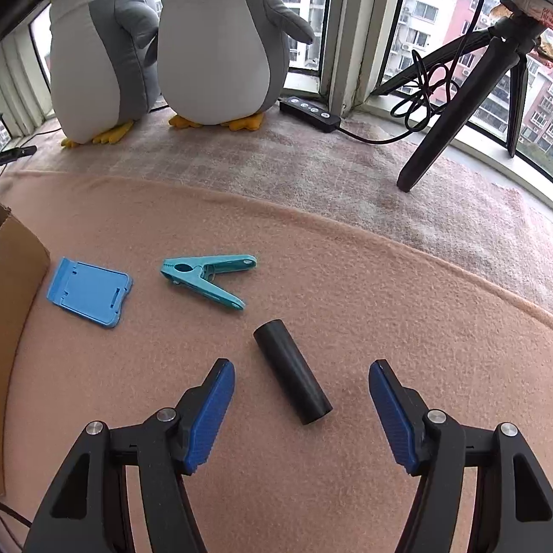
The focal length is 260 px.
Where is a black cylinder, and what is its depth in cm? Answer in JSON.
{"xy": [291, 370], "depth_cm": 11.6}
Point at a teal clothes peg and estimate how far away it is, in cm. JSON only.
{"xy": [204, 279], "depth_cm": 13.9}
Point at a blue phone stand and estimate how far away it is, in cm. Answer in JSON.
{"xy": [89, 292], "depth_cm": 13.5}
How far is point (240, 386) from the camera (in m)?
0.12
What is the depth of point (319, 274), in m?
0.15
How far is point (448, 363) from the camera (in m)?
0.13
